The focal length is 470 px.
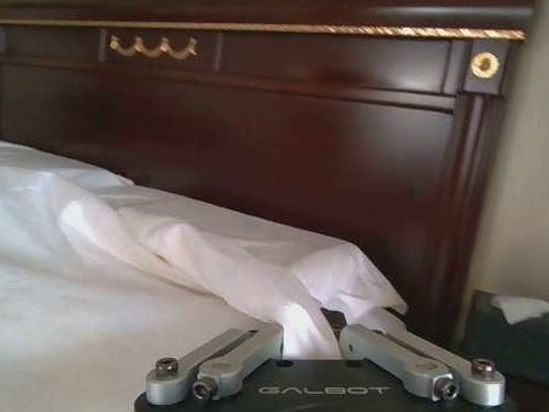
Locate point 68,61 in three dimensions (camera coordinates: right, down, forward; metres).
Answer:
(-0.667, -0.469, 1.540)

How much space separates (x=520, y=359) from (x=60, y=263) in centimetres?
74.6

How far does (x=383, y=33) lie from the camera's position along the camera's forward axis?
36.82 inches

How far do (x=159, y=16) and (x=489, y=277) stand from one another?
3.415 ft

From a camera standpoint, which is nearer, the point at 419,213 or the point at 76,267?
the point at 76,267

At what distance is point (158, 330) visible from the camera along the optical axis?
2.196 ft

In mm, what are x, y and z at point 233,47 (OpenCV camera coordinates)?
(-100, -387, 1159)

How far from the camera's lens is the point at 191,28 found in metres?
1.22

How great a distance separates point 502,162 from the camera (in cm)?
88.0

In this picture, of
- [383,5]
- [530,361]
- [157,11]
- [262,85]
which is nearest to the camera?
[530,361]

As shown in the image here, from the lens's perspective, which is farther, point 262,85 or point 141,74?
point 141,74

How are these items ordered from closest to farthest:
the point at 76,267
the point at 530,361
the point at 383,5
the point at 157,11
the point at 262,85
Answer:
1. the point at 530,361
2. the point at 76,267
3. the point at 383,5
4. the point at 262,85
5. the point at 157,11

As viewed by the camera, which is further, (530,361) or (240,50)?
(240,50)

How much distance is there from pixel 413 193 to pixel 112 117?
37.33 inches

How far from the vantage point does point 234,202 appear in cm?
120.1

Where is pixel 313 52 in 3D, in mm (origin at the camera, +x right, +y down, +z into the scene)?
(86, -338, 1041)

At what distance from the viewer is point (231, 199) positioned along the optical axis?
120.8 cm

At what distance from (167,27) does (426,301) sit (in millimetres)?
950

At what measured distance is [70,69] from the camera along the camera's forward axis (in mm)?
1536

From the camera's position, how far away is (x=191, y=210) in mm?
1017

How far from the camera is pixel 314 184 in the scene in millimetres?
1068

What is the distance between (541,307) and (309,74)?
0.67 metres

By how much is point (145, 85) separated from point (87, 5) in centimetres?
34.5
